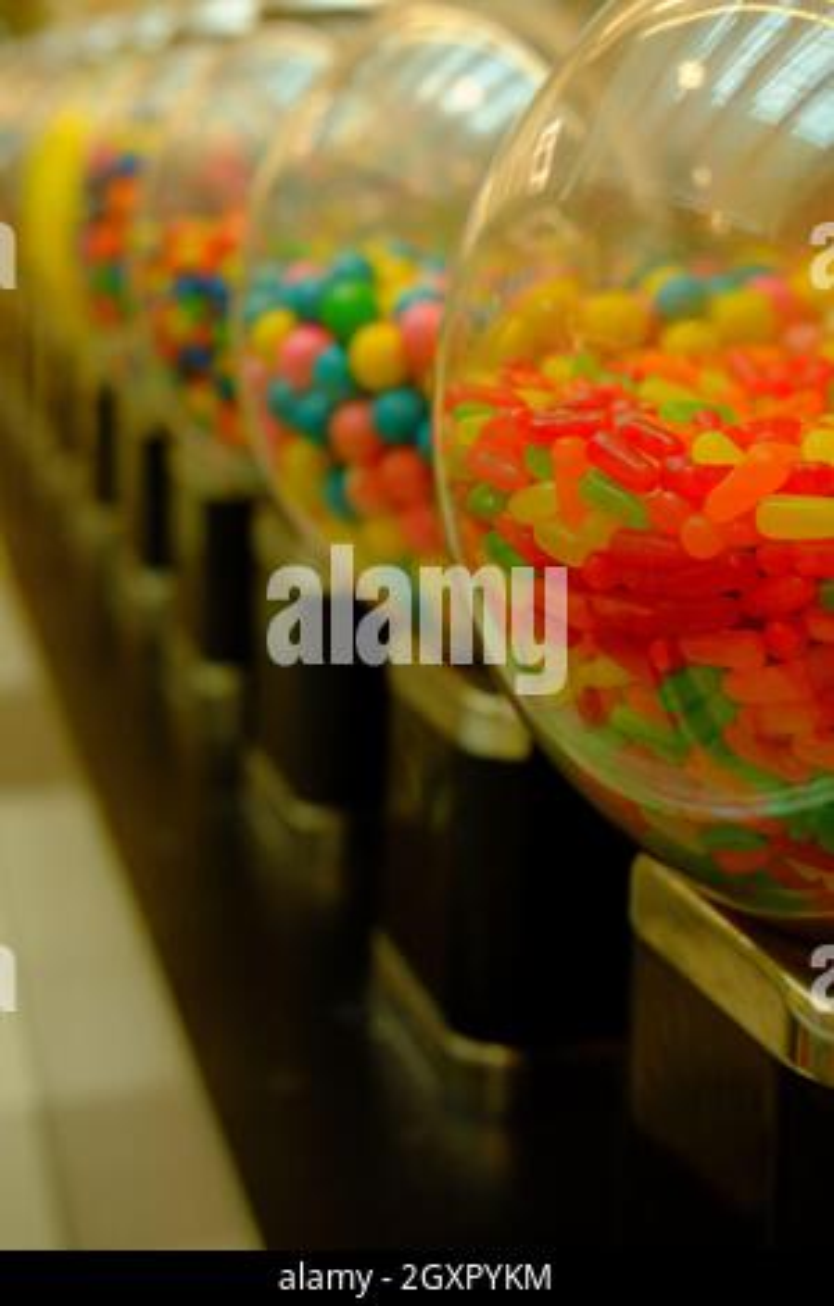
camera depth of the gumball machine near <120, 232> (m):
2.18
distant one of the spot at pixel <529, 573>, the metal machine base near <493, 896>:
metal machine base near <493, 896>
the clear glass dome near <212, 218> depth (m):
1.89
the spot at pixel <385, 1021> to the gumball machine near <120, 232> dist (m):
0.86
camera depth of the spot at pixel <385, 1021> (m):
1.49
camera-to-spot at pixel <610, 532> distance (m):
1.12
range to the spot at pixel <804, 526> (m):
1.09
